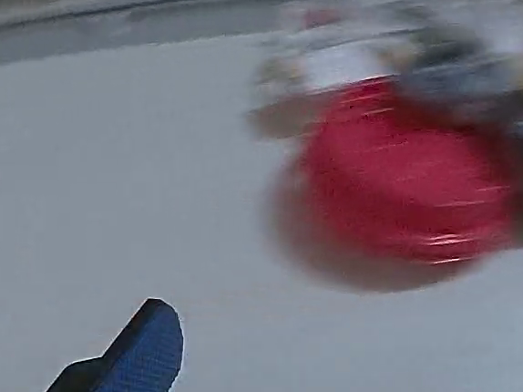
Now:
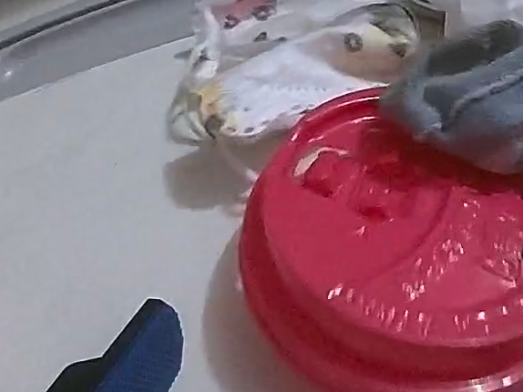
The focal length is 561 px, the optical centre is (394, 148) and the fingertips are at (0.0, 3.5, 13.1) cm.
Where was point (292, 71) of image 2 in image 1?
[349, 63]
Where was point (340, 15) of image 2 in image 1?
[388, 32]
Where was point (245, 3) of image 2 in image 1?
[321, 15]
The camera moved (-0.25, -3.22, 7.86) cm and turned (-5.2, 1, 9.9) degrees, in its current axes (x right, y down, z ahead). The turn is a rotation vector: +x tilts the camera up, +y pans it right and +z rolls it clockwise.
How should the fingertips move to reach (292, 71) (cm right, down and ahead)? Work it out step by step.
Match in image 1: (349, 63)
Lens distortion: small
Corrected for the turn = (349, 63) rotated by (5.2, -1, -9.9) degrees = (320, 20)
Parallax in y = 20 − 71 = -51 px
Pixels from centre = 20 − 148 = -128 px
Depth = (focal length × move down − pixels from centre × move ahead) ÷ parallax = (561 × (-3.22) − (-128) × 7.86) ÷ (-51) = (-1806.42 − (-1006.08)) ÷ (-51) = -800.34 ÷ (-51) = 15.7 cm
Right of the camera = (x − centre x) × depth ÷ focal length = (292 − 394) × 15.7 ÷ 561 = -2.9 cm
Down from the camera = (y − centre y) × depth ÷ focal length = (71 − 148) × 15.7 ÷ 561 = -2.2 cm
Offset = (right, down, depth) − fingertips = (-2.9, -2.2, 15.7) − (0.0, 3.5, 13.1) = (-2.9, -5.7, 2.6) cm
Would closing now pinch that exact spot? no
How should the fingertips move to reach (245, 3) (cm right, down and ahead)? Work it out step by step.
Match in image 1: (321, 15)
Lens distortion: too large to triangulate
Estimated depth ≈ 19.1 cm
Right of the camera ≈ -5.3 cm
Down from the camera ≈ -5.2 cm
Offset = (right, down, depth) − fingertips = (-5.3, -5.2, 19.1) − (0.0, 3.5, 13.1) = (-5.3, -8.7, 6.0) cm
Would closing now pinch that exact spot? no
